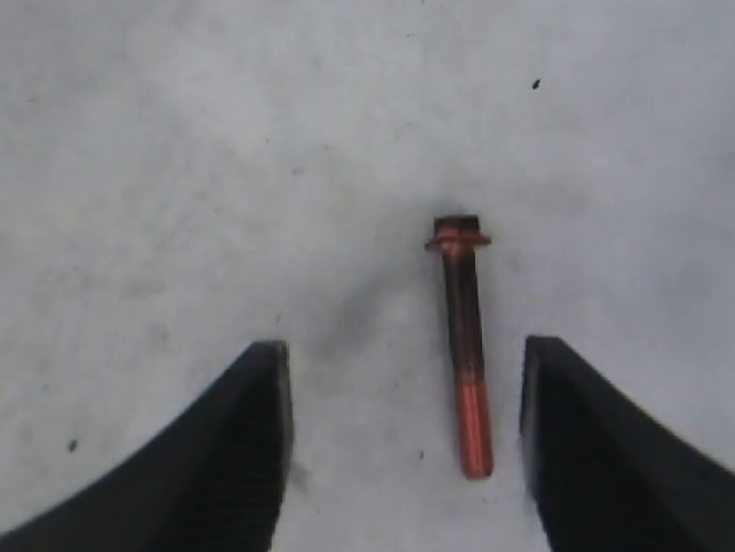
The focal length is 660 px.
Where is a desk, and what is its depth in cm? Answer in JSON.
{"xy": [172, 110], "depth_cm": 20.4}
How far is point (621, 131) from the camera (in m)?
0.232
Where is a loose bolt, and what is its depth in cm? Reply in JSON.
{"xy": [462, 338], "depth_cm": 20.1}
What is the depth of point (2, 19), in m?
0.199
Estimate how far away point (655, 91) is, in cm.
23.7
